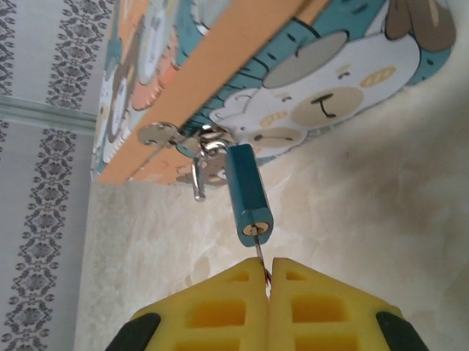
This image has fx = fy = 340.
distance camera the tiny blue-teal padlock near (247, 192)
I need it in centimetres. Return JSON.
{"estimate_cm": 9.9}
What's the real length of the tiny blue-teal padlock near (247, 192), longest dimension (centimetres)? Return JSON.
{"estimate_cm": 2.6}
